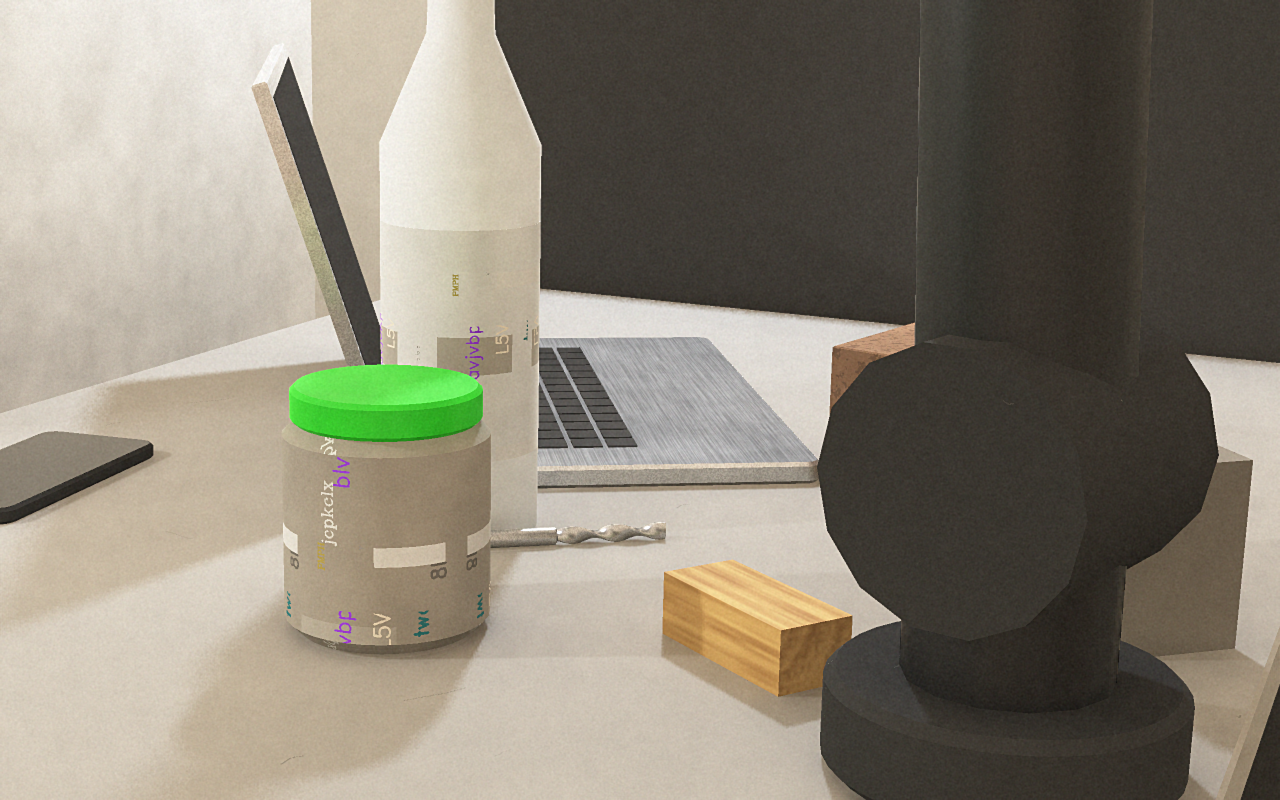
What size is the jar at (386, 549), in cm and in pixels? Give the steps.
Actual size ≈ 12.1 cm
Endpoints: (386, 365), (386, 653)
Size in the image = 653 − 365 = 288 px
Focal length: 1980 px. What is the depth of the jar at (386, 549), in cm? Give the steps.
Distance from the camera = focal length × actual size / size in the image = 1980 × 12.1 / 288 = 83.2 cm
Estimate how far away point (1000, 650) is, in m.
0.65
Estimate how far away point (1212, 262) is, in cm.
140.4
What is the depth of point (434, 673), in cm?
77.6
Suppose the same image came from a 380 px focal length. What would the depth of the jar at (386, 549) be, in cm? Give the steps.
Distance from the camera = focal length × actual size / size in the image = 380 × 12.1 / 288 = 16.0 cm
